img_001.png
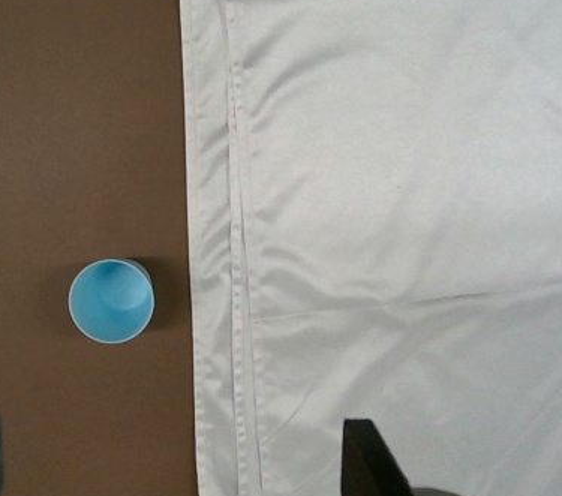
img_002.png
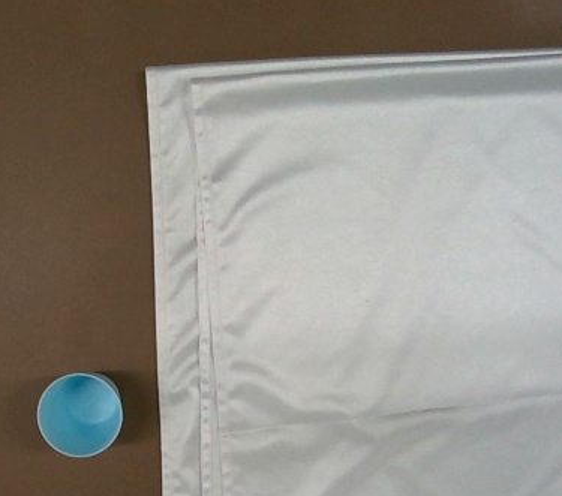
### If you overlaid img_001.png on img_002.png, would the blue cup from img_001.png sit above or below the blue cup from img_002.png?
above

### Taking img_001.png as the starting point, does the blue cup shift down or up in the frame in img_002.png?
down

